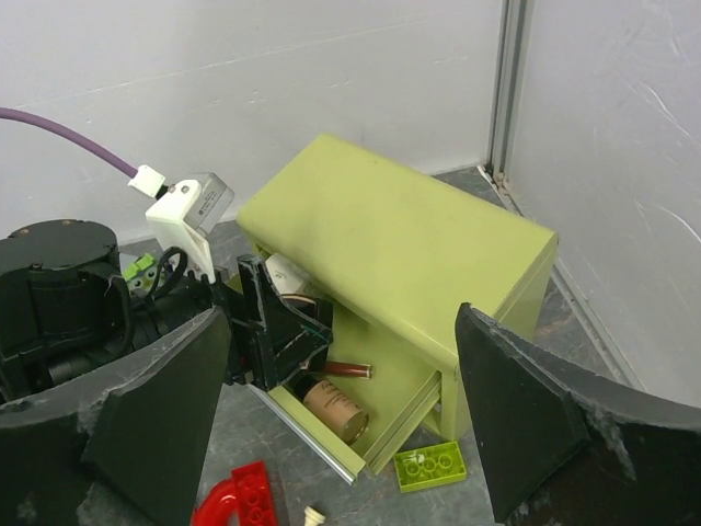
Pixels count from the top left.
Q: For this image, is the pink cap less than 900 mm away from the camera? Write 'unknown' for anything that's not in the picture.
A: unknown
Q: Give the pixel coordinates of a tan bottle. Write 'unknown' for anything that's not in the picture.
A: (333, 408)
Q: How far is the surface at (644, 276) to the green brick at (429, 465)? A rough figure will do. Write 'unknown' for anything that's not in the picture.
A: 293 mm
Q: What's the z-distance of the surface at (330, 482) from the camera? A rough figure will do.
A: 471 mm
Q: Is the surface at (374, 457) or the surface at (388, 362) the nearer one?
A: The surface at (374, 457)
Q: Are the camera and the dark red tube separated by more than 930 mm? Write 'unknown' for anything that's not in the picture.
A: No
